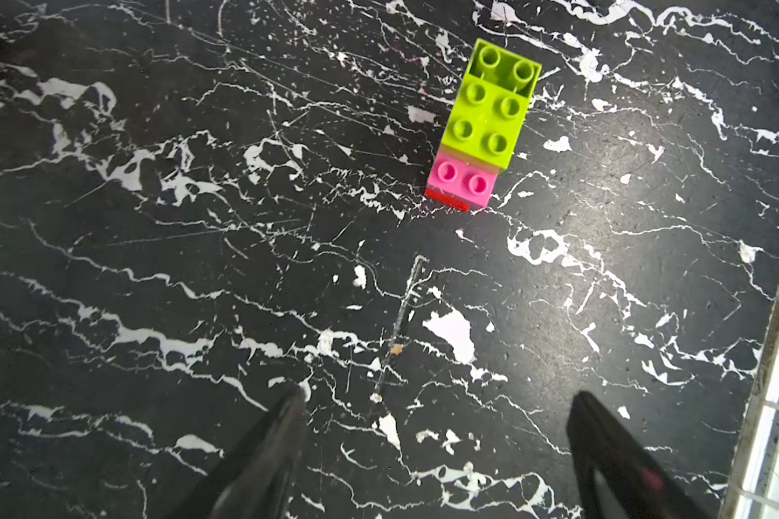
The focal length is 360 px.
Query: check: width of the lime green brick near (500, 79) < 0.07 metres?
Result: yes
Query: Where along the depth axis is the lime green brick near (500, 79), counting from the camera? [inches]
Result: 6.6 inches
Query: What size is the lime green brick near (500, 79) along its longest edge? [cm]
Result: 4.8 centimetres
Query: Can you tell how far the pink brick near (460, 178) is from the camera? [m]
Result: 0.175 metres
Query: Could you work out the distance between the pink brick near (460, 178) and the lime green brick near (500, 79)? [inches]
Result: 1.8 inches
